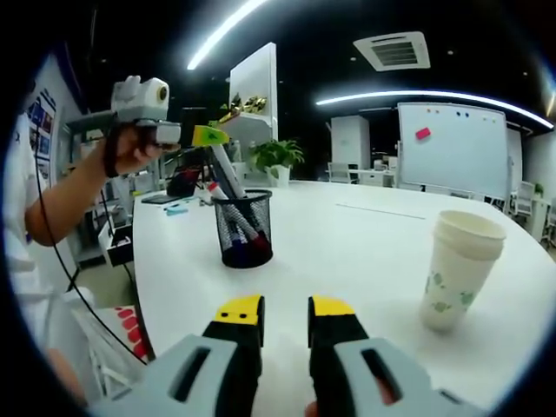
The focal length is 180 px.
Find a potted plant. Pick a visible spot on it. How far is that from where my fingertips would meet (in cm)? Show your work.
Where the fingertips would meet: at (301, 283), depth ≈ 12.8 cm
Potted plant: at (274, 156), depth ≈ 105.5 cm
Ahead = object depth − fingertip depth = 105.5 − 12.8 = 92.7 cm
Right of the fingertips ≈ -7.6 cm
Down from the fingertips ≈ -36.3 cm
Distance = √(ahead² + right² + down²) = √(92.7² + (-7.6)² + (-36.3)²) = 99.8 cm
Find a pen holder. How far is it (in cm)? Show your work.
Position in the image: (241, 217)
Edges: (218, 234), (269, 225)
Span in pixels = √((269 − 218)² + (234 − 225)²) = 52 px
Actual span ≈ 7.2 cm
Distance from the camera = focal length × actual span / span in pixels = 180 × 7.2 / 52 = 24.9 cm
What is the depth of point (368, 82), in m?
2.914
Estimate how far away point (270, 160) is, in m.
1.081
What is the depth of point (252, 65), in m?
1.387
